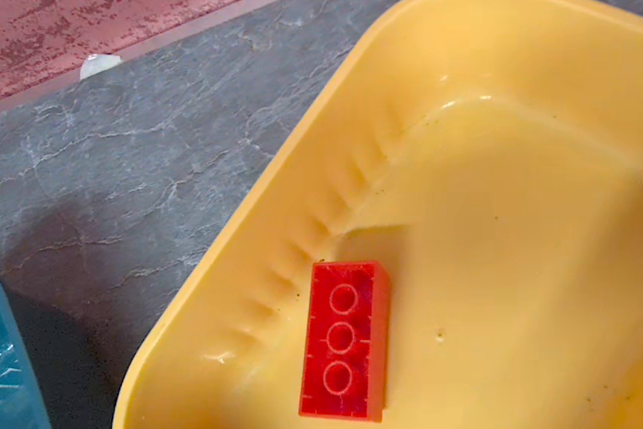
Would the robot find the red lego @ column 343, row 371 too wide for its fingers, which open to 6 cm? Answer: Nope
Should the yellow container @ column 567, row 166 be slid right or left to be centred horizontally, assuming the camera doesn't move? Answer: left
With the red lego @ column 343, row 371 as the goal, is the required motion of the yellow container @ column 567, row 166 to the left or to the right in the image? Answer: left
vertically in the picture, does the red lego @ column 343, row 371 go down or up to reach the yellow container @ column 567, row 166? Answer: up
